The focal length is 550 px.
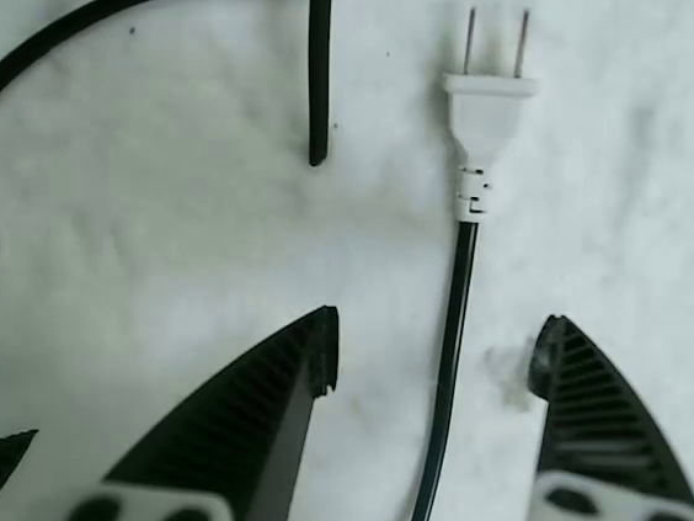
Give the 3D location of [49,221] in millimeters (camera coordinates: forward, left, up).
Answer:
(165, 85, 11)

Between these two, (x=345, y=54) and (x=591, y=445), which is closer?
(x=591, y=445)

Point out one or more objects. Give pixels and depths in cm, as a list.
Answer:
- white two-prong plug [490,97]: 14.3 cm

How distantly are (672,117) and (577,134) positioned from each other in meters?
0.025

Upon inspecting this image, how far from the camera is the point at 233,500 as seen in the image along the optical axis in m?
0.081

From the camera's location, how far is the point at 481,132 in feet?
0.472

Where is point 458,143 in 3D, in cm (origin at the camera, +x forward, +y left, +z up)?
(14.6, -3.0, 3.1)

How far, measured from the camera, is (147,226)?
0.535ft

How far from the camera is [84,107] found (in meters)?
0.157

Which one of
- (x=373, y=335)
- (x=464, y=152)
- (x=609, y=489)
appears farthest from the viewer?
(x=373, y=335)

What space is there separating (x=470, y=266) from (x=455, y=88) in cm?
4.9

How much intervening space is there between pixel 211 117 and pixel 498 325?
0.330ft

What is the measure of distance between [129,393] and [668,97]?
6.94 inches

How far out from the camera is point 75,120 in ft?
0.518

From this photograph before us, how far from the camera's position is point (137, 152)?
0.159m

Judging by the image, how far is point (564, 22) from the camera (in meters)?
0.141

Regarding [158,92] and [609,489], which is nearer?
[609,489]

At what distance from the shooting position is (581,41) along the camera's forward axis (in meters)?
0.142
